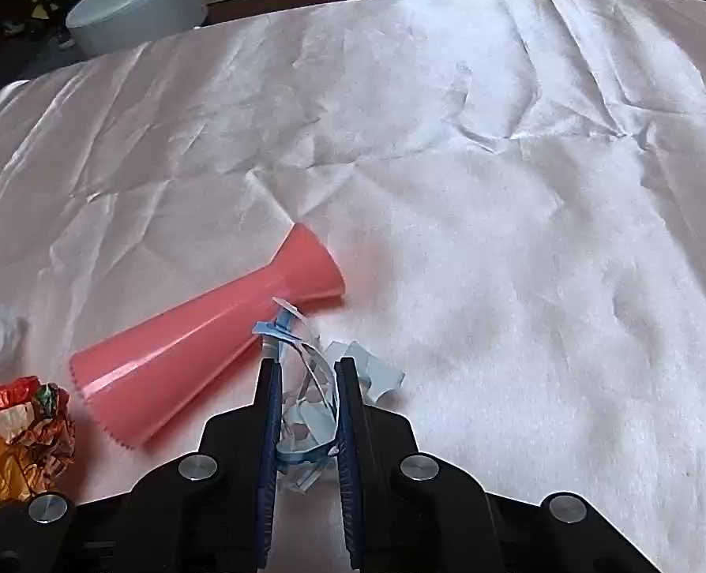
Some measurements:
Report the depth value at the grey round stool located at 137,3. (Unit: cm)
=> ~85.2 cm
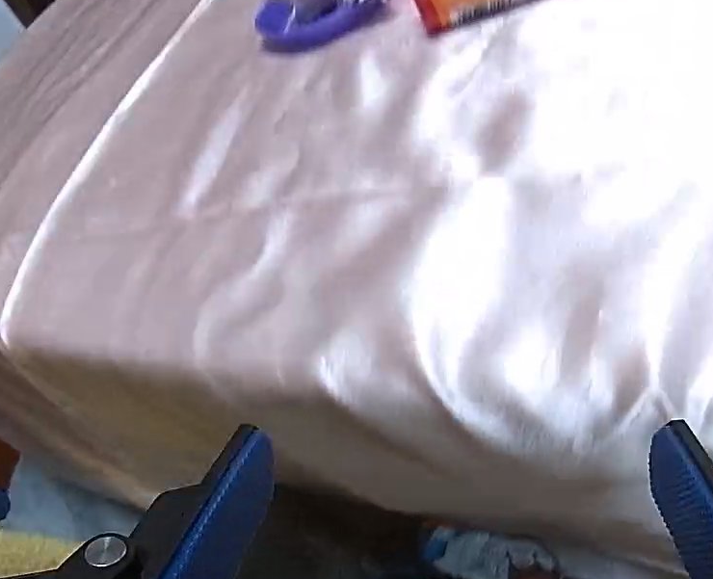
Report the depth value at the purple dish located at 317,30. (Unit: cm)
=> ~28.0 cm
